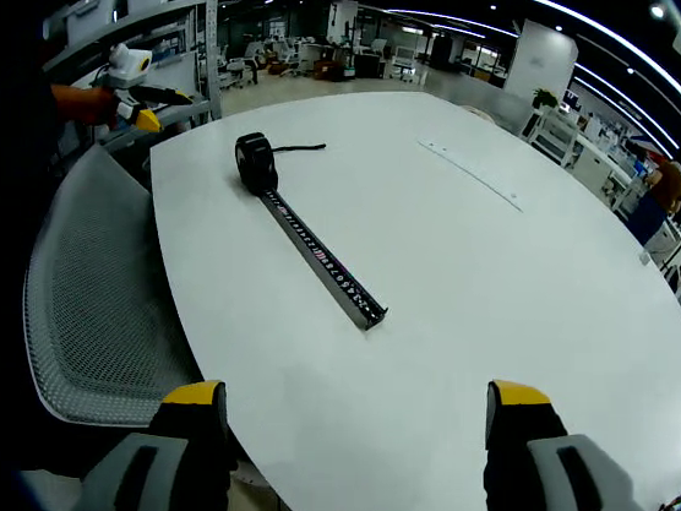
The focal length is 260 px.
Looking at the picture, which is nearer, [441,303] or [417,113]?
[441,303]

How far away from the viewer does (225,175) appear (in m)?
0.424

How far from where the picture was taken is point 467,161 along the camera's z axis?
1.769ft

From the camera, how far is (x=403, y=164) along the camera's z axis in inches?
18.99

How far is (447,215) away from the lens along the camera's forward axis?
38.8 centimetres

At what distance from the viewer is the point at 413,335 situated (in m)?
0.253

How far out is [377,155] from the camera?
500 mm

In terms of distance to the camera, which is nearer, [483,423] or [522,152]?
[483,423]

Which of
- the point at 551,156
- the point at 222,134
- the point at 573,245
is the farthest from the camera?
the point at 551,156

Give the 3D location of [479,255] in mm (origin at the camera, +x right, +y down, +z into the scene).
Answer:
(200, -1, 336)

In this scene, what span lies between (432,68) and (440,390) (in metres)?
6.613

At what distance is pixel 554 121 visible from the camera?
1753 mm

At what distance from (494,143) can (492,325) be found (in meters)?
0.685

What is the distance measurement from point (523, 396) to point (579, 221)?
26.81 inches

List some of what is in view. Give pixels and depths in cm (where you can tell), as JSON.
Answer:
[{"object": "case", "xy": [252, 161], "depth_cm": 34.5}, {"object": "mesh chair", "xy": [97, 304]}]

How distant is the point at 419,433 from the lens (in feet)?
0.612

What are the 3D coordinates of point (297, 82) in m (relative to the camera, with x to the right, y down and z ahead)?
(-0.808, -3.015, 3.764)

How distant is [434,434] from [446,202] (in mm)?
355
